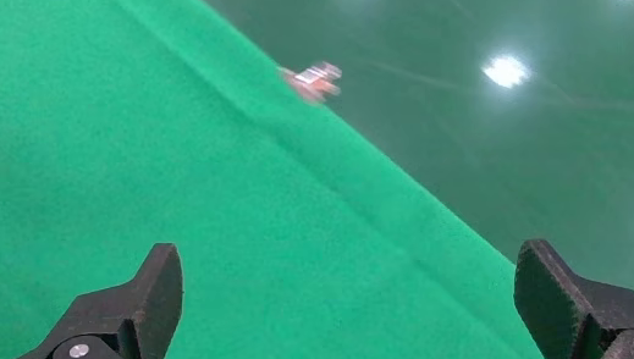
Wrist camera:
camera-nearest of the surface at column 103, row 12 and the surface at column 457, row 169: the surface at column 457, row 169
deeper object, the surface at column 279, row 64 vs the surface at column 16, row 215: the surface at column 279, row 64
distance from camera to the surface at column 89, row 36: 80.8 centimetres
more remote of the surface at column 286, row 3 and the surface at column 626, row 93: the surface at column 286, row 3
